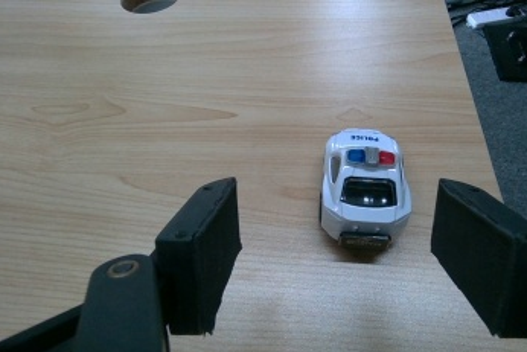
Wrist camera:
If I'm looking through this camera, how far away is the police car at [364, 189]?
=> 145 mm
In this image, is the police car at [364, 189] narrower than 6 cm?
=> yes
